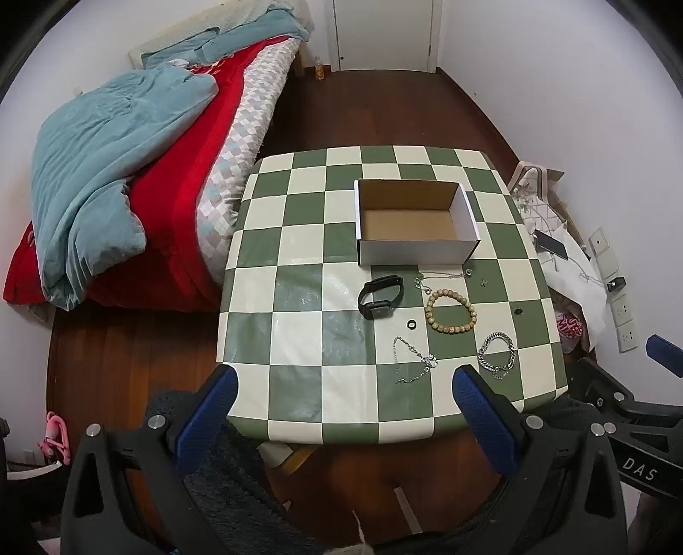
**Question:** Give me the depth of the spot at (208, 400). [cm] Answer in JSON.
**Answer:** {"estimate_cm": 7.9}

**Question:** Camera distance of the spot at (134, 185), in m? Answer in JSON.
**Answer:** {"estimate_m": 0.467}

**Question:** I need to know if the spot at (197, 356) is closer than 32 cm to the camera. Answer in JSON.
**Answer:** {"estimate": false}

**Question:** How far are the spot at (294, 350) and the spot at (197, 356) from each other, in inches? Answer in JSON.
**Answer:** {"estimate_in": 25.8}

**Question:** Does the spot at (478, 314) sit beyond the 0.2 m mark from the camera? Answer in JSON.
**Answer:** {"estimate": true}

